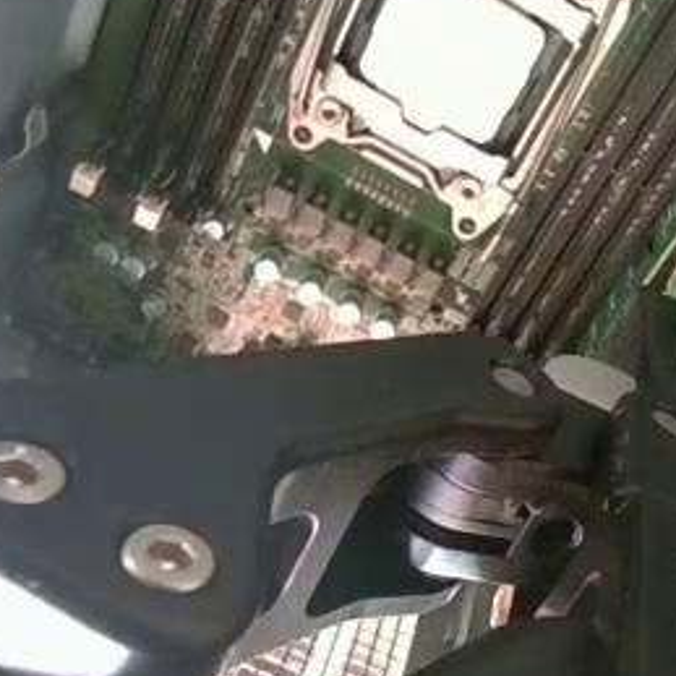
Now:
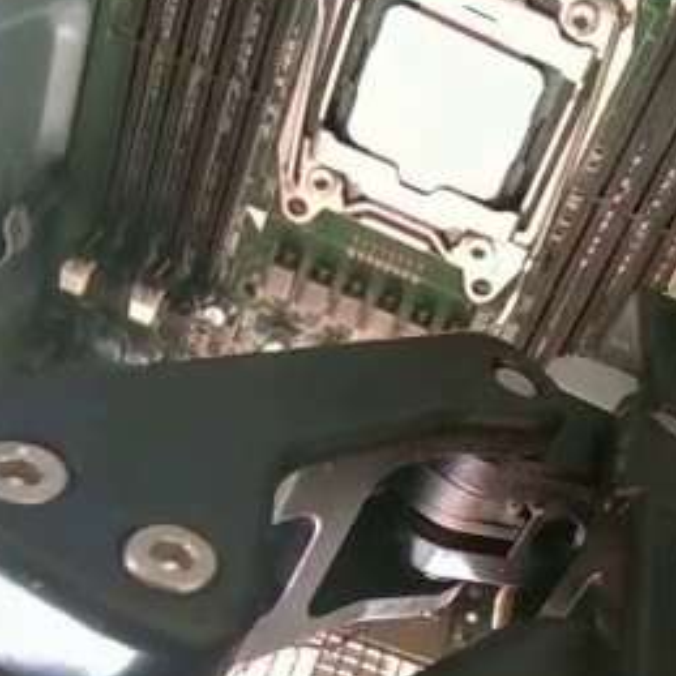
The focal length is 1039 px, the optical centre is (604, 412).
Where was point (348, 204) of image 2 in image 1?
[352, 136]
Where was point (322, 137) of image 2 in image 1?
[334, 69]
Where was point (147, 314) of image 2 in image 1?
[151, 220]
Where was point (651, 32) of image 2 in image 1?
[645, 4]
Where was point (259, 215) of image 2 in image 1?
[265, 138]
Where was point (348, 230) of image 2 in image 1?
[348, 161]
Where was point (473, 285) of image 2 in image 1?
[460, 223]
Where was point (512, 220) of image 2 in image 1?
[502, 165]
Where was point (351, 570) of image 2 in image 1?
on the gripper
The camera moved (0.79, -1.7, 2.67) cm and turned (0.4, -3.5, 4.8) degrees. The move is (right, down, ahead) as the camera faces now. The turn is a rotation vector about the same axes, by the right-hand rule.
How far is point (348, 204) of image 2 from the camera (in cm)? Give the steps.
Match in image 1: (352, 136)
Lens distortion: small
Without the rotation = (352, 136) rotated by (-0.4, 3.5, -4.8) degrees = (397, 166)
Parallax in x = 397 - 348 = 49 px
Pixels from centre = 397 - 604 = -207 px
Depth = (focal length × move right - pixels from centre × move ahead) / parallax = (1039 × 0.79 - (-207) × 2.67) / 49 = (820.81 - (-552.69)) / 49 = 1373.5 / 49 = 28.0 cm
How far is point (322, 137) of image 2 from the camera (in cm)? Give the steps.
Match in image 1: (334, 69)
Lens distortion: small
Without the rotation = (334, 69) rotated by (-0.4, 3.5, -4.8) degrees = (374, 103)
Parallax in x = 374 - 322 = 52 px
Pixels from centre = 374 - 604 = -230 px
Depth = (focal length × move right - pixels from centre × move ahead) / parallax = (1039 × 0.79 - (-230) × 2.67) / 52 = (820.81 - (-614.1)) / 52 = 1434.91 / 52 = 27.6 cm
